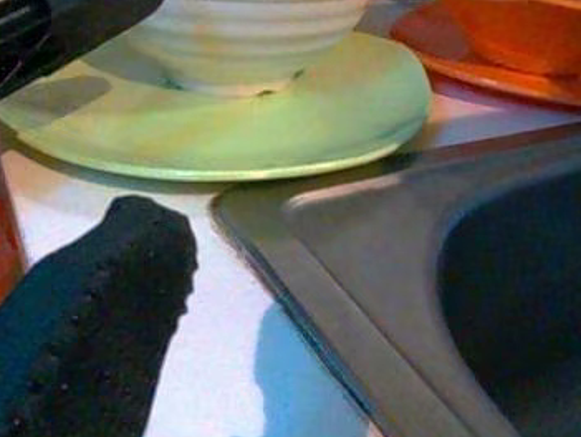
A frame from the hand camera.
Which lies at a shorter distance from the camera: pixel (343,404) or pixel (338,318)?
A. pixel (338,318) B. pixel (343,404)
B. pixel (343,404)
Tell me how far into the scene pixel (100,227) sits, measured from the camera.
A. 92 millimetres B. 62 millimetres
A. 92 millimetres
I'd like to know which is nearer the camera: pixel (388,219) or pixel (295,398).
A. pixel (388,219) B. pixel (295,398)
B. pixel (295,398)
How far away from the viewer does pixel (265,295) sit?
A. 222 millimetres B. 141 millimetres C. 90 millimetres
A. 222 millimetres
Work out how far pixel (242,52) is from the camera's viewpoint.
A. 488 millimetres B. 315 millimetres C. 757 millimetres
B. 315 millimetres
